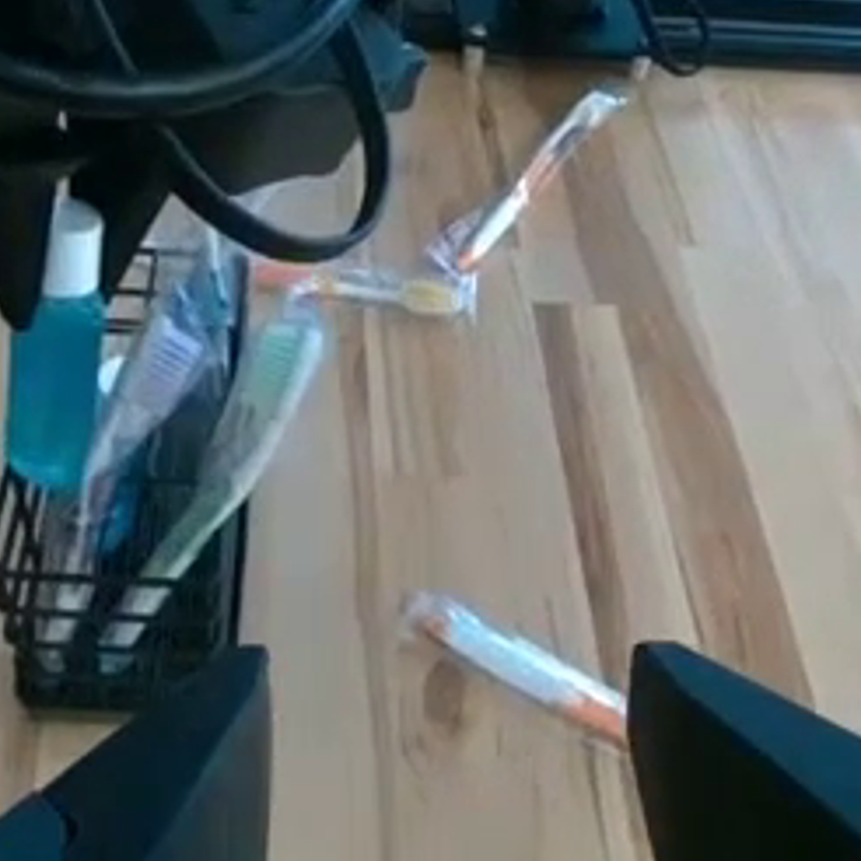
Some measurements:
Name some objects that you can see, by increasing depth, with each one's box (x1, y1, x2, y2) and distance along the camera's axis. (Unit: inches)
1. wrapped toothbrush: [102, 304, 326, 672], 12.2 in
2. wrapped toothbrush: [38, 270, 228, 668], 12.5 in
3. wrapped toothbrush: [402, 592, 626, 746], 17.8 in
4. wrapped toothbrush: [248, 259, 476, 318], 22.5 in
5. wrapped toothbrush: [427, 84, 630, 276], 23.5 in

